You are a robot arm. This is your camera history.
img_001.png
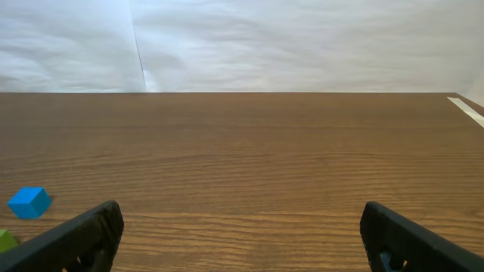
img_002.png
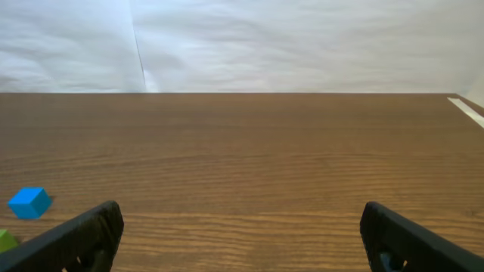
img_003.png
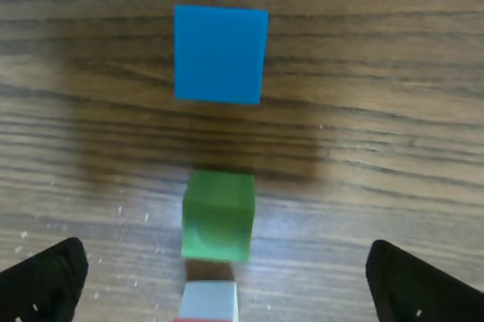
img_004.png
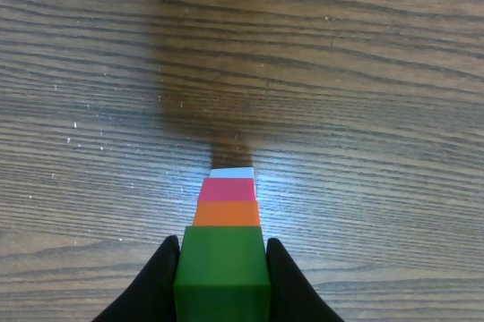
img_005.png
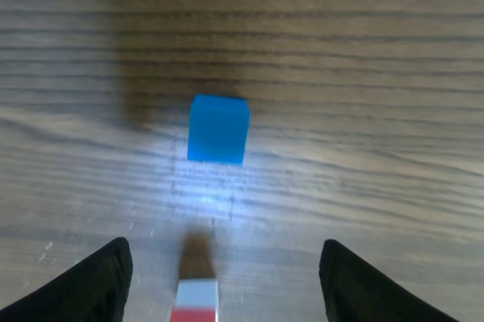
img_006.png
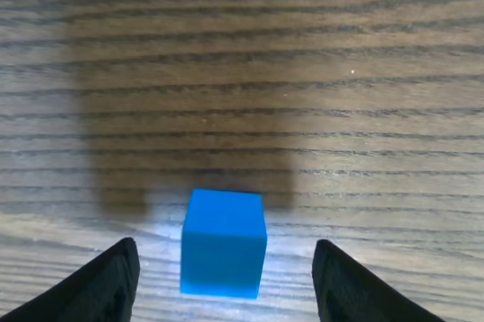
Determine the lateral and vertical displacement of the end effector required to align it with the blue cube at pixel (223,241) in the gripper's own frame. 1 millimetre to the left; 10 millimetres up
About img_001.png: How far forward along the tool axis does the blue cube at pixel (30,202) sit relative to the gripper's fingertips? 145 millimetres
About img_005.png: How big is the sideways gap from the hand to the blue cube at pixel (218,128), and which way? 5 millimetres to the left
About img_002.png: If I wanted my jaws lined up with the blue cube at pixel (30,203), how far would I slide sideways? 254 millimetres to the left
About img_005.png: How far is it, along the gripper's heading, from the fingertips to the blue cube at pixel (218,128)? 51 millimetres
